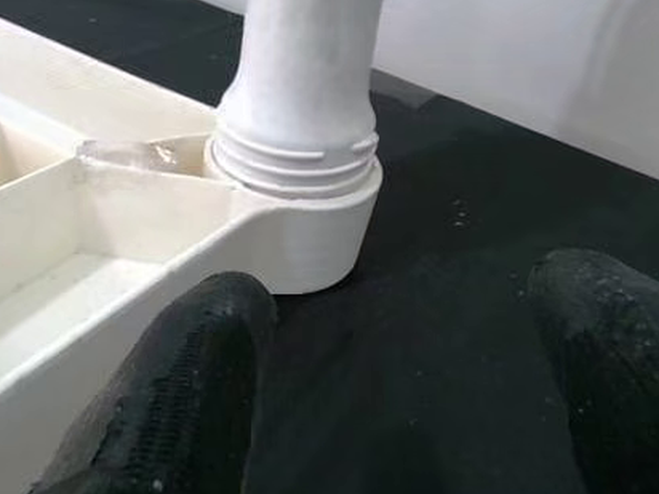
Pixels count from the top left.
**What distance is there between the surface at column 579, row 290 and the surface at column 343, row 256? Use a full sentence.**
The segment joining the surface at column 579, row 290 and the surface at column 343, row 256 has a length of 16.2 centimetres.

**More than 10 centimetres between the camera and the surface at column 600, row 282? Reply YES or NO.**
NO

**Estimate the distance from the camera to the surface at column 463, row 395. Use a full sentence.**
From where the picture was taken, the surface at column 463, row 395 is about 22.4 centimetres away.

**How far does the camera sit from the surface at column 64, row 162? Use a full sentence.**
From the viewpoint of this photo, the surface at column 64, row 162 is 20.9 centimetres away.

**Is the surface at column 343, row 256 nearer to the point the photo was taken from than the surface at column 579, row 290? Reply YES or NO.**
NO

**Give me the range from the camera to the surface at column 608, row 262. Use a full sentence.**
Relative to the camera, the surface at column 608, row 262 sits at a depth of 8.6 centimetres.

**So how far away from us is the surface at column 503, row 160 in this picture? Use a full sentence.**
The surface at column 503, row 160 sits 37.1 centimetres from the camera.

